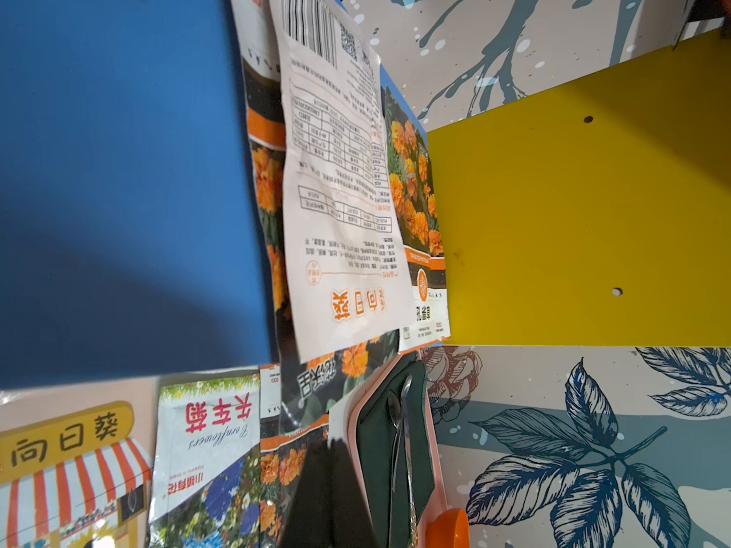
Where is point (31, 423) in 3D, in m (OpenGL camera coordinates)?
(-0.172, -0.072, -0.148)

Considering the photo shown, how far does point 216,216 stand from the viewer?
98 mm

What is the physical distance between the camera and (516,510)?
0.632 meters

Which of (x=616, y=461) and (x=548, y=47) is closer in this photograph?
(x=548, y=47)

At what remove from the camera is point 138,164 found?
0.078 m

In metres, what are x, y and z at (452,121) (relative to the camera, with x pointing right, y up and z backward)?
(0.150, 0.254, -0.598)

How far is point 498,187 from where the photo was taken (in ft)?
1.000

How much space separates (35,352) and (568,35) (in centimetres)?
59.4

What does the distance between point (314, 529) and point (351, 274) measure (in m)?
0.104

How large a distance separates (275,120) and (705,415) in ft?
2.351

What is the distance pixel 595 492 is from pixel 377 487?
0.385m

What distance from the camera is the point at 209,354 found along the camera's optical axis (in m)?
0.092

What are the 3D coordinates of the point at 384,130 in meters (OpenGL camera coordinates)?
(0.011, 0.091, -0.221)

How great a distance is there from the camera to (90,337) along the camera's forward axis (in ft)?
0.216

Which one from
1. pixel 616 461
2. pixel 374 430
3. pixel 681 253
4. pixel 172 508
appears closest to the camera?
pixel 172 508

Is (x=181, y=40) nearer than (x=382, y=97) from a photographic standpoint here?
Yes

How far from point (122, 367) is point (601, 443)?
0.722 metres

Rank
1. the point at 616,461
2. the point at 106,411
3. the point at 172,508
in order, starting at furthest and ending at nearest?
1. the point at 616,461
2. the point at 172,508
3. the point at 106,411

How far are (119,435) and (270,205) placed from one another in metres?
0.177

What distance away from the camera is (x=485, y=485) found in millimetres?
659

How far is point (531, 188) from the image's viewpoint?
0.959 feet

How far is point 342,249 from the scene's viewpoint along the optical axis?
15.2cm

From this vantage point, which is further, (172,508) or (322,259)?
(172,508)
